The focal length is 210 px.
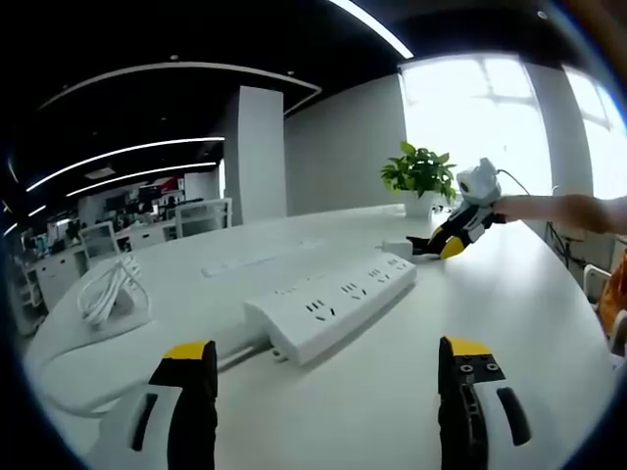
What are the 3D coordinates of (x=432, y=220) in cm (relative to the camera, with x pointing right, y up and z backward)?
(45.8, 10.7, -78.0)

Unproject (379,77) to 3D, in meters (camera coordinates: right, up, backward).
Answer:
(0.735, 2.183, -1.961)

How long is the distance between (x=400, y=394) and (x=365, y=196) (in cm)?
265.2

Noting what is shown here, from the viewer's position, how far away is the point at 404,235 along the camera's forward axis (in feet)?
1.743

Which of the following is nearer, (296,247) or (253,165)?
(296,247)

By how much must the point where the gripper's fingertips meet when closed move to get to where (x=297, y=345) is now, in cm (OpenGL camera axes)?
(-1.5, -1.9, -1.0)

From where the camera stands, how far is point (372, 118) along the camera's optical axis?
2229 mm

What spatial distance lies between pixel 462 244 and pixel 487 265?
6.9 centimetres

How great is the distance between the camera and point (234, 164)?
243.4cm

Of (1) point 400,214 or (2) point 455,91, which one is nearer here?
(1) point 400,214

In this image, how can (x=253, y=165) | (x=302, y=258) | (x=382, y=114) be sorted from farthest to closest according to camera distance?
(x=253, y=165)
(x=382, y=114)
(x=302, y=258)

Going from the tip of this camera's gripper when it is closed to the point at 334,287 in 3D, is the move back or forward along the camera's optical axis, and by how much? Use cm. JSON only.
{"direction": "forward", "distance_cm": 7.4}

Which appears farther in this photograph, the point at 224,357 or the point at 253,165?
the point at 253,165

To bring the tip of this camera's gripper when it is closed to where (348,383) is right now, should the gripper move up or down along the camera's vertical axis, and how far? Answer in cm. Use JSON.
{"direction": "down", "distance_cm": 4.4}

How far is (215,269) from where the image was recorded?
349 mm

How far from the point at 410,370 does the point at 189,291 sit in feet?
0.985

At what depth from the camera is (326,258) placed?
0.381m

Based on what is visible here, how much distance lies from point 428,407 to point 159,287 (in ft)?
1.274

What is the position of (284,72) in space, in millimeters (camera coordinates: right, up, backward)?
(-511, 2316, -2023)

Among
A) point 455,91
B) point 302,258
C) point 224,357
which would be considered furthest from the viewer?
point 455,91

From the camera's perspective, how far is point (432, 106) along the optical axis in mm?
1719

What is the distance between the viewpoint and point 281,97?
2463 mm

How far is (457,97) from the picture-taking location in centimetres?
147.7

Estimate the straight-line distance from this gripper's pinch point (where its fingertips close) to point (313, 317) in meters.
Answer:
0.035

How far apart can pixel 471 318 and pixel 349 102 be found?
3030mm

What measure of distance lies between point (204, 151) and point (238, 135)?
9.152ft

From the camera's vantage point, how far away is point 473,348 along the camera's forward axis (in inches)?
3.01
